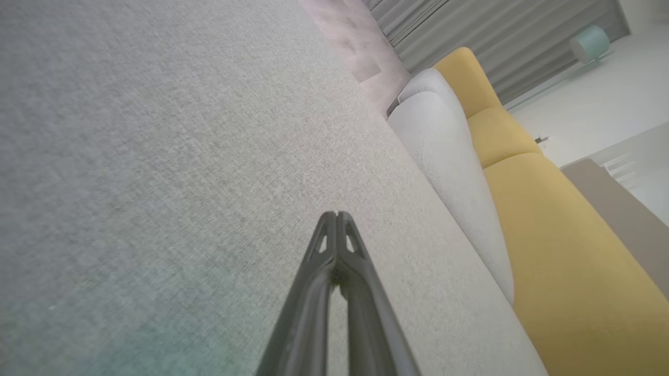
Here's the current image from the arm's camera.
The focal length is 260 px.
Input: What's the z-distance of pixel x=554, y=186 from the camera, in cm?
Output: It's 109.6 centimeters away.
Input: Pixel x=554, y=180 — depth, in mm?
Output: About 1132 millimeters.
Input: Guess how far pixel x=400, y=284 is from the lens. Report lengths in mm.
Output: The camera is 203 millimeters from pixel x=400, y=284.
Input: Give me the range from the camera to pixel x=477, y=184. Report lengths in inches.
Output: Its depth is about 33.4 inches.
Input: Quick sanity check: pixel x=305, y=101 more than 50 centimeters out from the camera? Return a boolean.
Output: false
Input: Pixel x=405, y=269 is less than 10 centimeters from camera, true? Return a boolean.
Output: false
